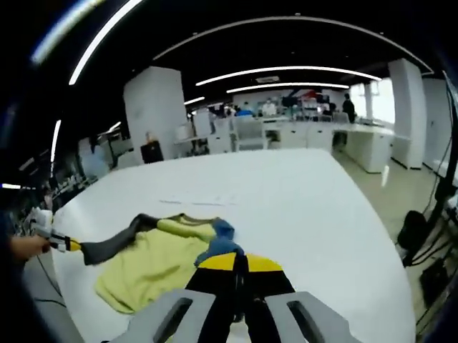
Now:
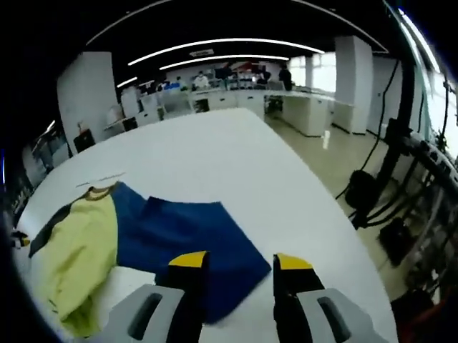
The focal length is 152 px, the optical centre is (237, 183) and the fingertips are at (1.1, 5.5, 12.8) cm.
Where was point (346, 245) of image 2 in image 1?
[390, 286]
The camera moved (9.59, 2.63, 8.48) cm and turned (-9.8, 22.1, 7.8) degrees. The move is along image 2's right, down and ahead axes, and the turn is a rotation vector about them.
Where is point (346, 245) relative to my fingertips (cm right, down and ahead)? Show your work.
Same point in image 1: (390, 286)
Lens distortion: too large to triangulate
Depth ≈ 14.8 cm
Right of the camera ≈ 14.2 cm
Down from the camera ≈ 8.1 cm
From the fingertips = (right, down, depth) − fingertips = (14.2, 8.1, 14.8) − (1.1, 5.5, 12.8) = (13.1, 2.6, 2.0) cm
Between the fingers? no
